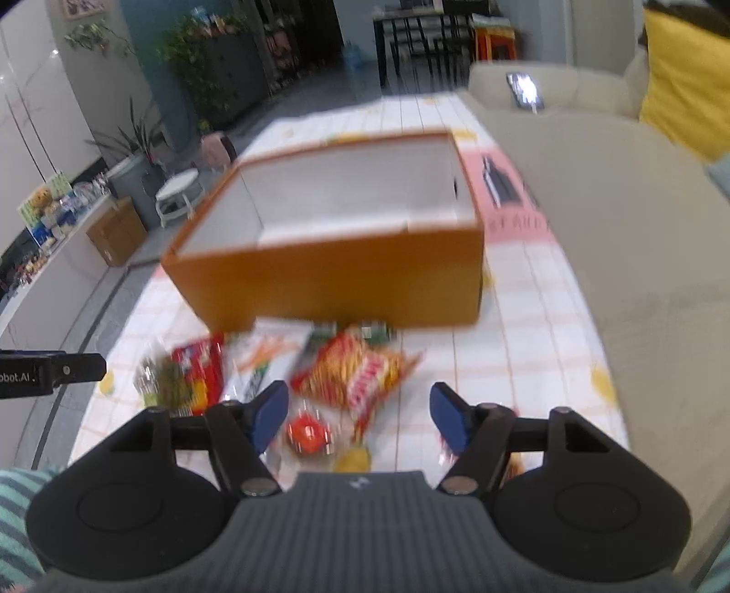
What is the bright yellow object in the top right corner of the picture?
It is a yellow cushion on the sofa.
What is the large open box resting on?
It is resting on a table covered with a white checked cloth.
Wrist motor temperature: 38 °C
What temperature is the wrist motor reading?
The wrist motor is reading 38 °C.
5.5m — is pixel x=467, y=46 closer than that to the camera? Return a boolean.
True
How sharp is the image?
Somewhat soft and blurry.
